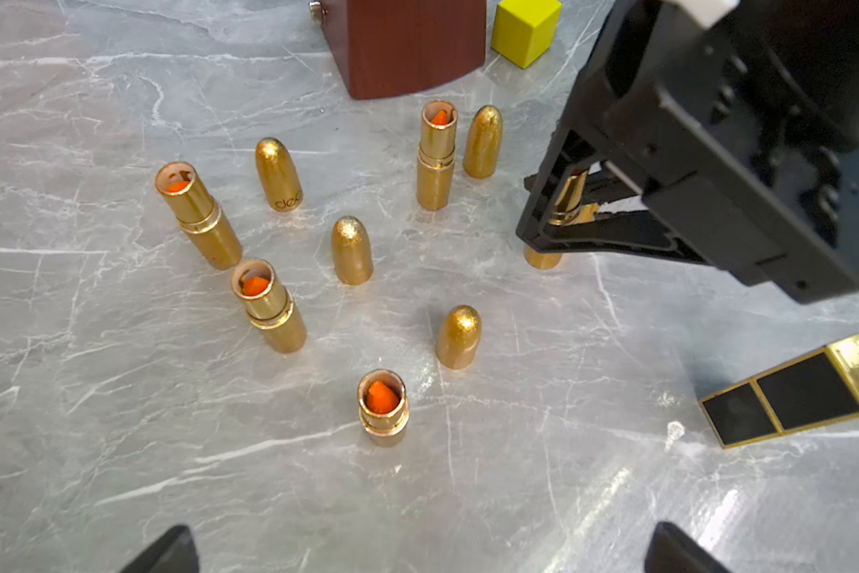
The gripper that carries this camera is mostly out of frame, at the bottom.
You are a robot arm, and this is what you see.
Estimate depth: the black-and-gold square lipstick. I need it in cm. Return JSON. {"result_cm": 16.3}
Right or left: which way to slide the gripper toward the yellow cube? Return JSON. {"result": "right"}
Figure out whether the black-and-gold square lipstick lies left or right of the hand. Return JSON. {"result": "right"}
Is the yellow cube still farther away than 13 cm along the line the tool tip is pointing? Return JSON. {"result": true}
